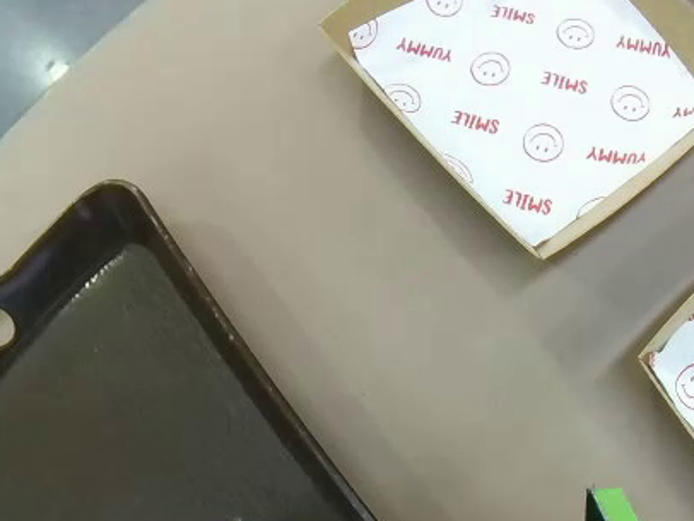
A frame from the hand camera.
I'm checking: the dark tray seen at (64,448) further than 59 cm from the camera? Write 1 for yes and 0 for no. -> 0
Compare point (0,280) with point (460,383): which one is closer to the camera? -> Comparing point (0,280) with point (460,383), the nearer to the camera is point (460,383).
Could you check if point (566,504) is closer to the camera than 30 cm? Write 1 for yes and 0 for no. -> 1
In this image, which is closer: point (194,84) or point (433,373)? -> Weighing point (194,84) against point (433,373) for camera distance, the nearer is point (433,373).
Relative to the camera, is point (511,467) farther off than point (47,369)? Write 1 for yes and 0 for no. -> 0
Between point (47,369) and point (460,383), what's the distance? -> In the real scene, point (47,369) and point (460,383) are separated by 19.8 cm, point to point.
